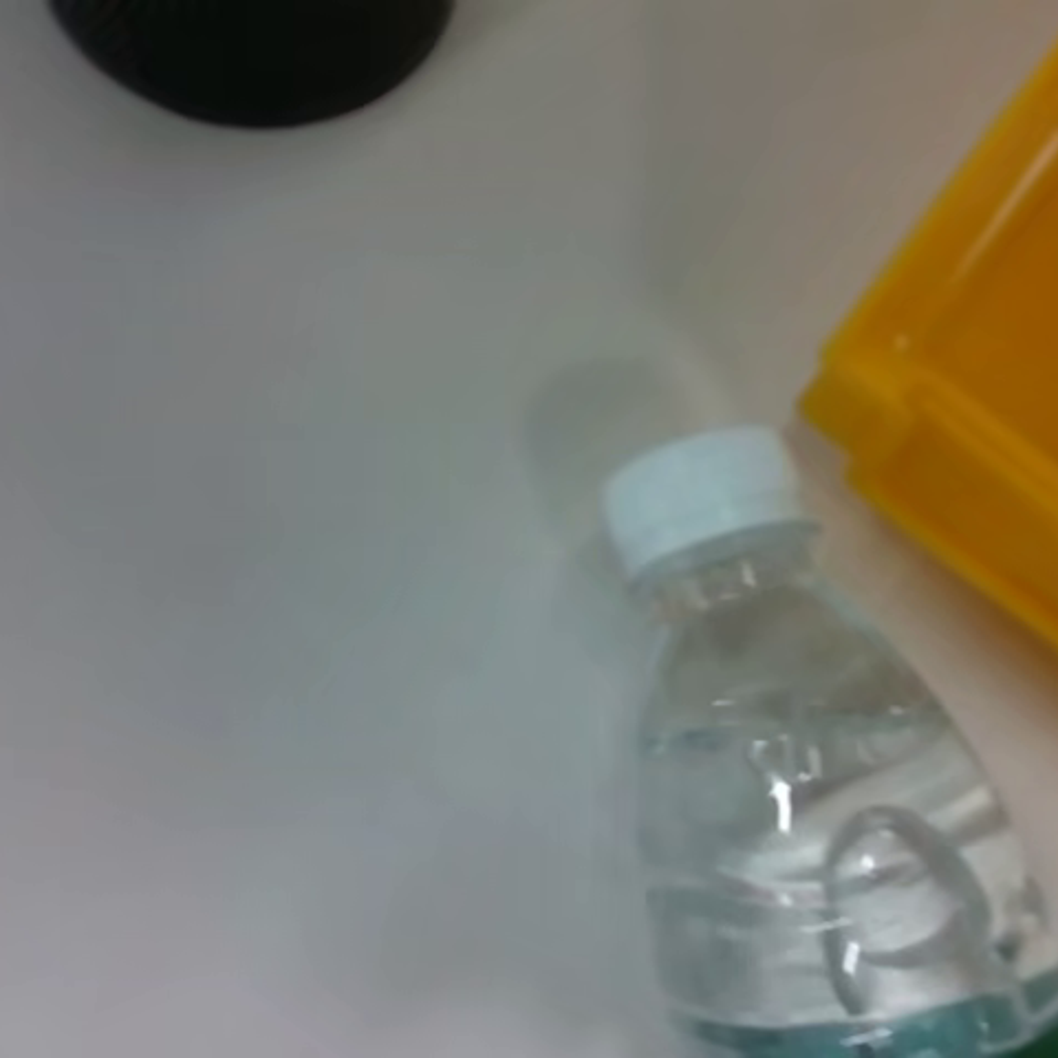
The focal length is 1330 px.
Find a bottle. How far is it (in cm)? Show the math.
Location: (261, 65)
Endpoints: (93, 63), (419, 63)
Size in pixels = 419 - 93 = 326 px
Real size ≈ 5.9 cm
Depth = focal length * real size / size in pixels = 1330 * 5.9 / 326 = 24.1 cm
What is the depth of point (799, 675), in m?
0.21
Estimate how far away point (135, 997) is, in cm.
21.3
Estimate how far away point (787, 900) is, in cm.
19.5
